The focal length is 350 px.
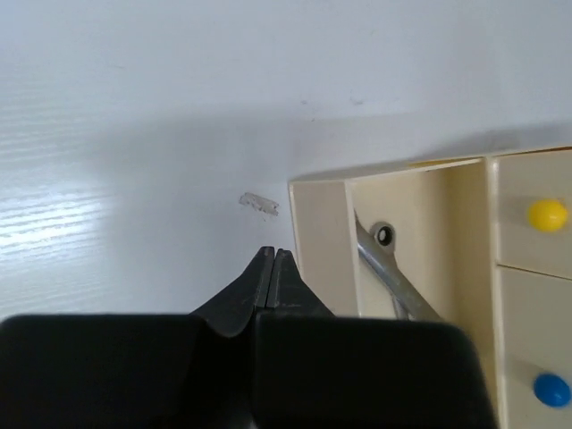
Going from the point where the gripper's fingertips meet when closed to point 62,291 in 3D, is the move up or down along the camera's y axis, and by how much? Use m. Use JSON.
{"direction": "down", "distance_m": 0.026}

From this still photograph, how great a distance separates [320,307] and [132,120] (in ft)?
0.59

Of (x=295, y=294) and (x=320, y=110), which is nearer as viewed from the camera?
(x=295, y=294)

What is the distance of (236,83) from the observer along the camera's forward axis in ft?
0.77

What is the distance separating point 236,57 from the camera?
23.4 centimetres

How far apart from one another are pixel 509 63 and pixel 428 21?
114mm

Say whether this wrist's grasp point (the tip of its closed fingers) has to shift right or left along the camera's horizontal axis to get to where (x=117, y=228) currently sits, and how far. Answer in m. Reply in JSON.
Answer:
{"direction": "left", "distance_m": 0.096}

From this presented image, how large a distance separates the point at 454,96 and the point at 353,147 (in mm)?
124

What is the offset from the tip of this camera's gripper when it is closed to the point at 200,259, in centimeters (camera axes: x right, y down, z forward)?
(-5.1, 1.1, 8.6)

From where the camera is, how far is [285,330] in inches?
1.31

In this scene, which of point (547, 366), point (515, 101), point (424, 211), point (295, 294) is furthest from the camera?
point (515, 101)

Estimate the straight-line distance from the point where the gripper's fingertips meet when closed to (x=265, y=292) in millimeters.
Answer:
54

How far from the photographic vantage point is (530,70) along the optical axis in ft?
1.20

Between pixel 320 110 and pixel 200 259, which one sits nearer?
pixel 200 259

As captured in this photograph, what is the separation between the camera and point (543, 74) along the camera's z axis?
0.38 metres

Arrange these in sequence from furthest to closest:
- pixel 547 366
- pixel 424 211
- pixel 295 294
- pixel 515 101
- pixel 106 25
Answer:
pixel 515 101
pixel 424 211
pixel 547 366
pixel 106 25
pixel 295 294

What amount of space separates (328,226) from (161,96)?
0.13 metres

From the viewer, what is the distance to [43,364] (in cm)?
3.1

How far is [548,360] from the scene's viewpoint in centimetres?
22.1

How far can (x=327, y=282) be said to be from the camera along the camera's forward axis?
0.755ft

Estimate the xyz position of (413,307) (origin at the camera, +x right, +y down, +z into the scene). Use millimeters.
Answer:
(107, 76, 294)

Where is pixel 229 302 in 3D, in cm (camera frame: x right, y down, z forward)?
(-1.4, 2.1, 8.7)

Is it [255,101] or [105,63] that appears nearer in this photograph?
[105,63]

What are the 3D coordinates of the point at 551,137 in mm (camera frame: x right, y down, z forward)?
(298, -90, 390)

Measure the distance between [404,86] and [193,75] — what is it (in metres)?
0.18

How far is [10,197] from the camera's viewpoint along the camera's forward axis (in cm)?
18.8

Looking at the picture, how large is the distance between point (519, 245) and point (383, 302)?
0.12 m
